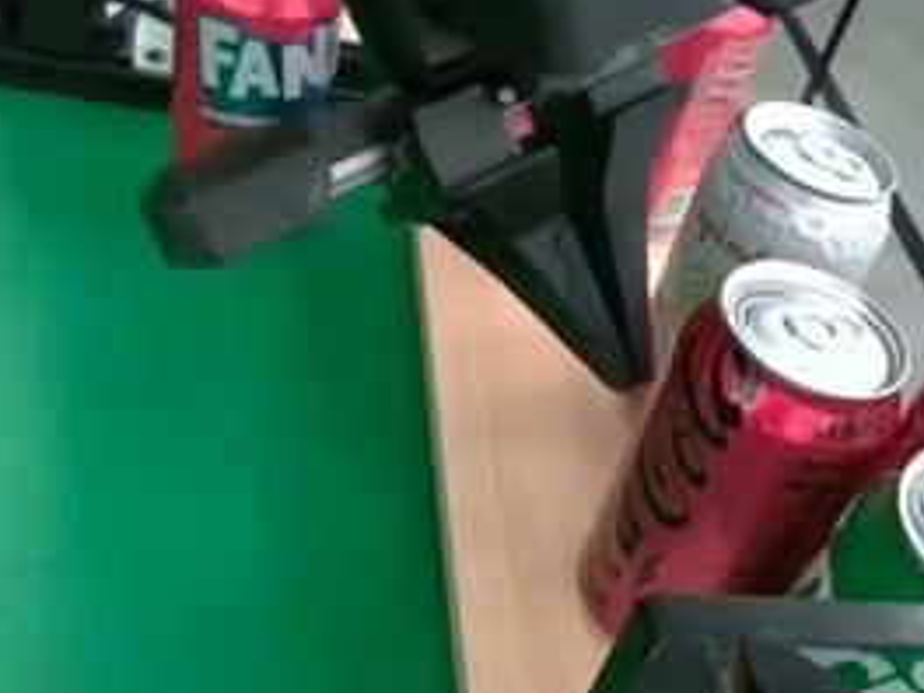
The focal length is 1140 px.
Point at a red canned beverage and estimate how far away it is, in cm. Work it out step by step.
Position in the image: (260, 22)
Opposite edges: (173, 71), (336, 45)
Span in the image = sqrt((336 - 173)^2 + (71 - 45)^2) = 165 px
Actual span: about 6.7 cm
Depth = focal length * actual span / span in the image = 1140 * 6.7 / 165 = 46.3 cm
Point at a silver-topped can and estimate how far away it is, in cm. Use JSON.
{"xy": [796, 190], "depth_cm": 35.7}
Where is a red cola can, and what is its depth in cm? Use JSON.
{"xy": [771, 418], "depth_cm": 29.1}
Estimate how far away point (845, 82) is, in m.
2.903
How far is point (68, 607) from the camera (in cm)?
36.0
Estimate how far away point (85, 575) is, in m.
0.370
